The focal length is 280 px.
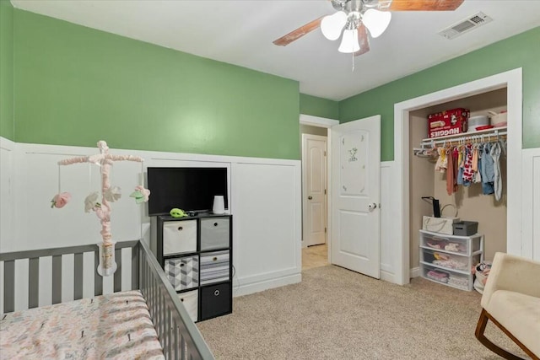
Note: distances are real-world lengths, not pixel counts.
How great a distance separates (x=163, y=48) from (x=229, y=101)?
746 mm

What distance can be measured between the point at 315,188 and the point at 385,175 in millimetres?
1919

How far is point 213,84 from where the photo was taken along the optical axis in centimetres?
279

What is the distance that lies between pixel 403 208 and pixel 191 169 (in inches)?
92.4

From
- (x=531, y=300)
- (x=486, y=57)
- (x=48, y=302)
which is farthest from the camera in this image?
(x=486, y=57)

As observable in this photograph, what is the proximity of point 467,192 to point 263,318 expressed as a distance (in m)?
2.82

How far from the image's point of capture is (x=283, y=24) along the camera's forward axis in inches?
84.3

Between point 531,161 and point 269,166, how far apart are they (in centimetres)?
224

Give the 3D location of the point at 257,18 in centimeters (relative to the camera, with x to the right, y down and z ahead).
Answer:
(-9, -119, 208)

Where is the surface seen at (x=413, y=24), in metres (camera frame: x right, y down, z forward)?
(1.08, -1.18, 2.12)

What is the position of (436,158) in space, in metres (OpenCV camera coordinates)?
(2.08, -0.27, 3.52)

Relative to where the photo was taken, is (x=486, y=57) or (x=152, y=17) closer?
(x=152, y=17)

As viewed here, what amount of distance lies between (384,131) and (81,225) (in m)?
3.22

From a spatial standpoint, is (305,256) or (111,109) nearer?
(111,109)

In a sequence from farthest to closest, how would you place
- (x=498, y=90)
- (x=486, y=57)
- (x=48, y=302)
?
(x=498, y=90)
(x=486, y=57)
(x=48, y=302)

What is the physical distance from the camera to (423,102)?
9.73ft

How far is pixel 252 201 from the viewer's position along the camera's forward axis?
117 inches

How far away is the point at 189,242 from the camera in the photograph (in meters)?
2.29

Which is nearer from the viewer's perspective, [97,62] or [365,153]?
[97,62]

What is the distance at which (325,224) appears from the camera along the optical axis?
536 centimetres

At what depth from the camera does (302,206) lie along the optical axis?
16.4ft

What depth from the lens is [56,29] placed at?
6.93 ft

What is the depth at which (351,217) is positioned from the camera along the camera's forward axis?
3674mm
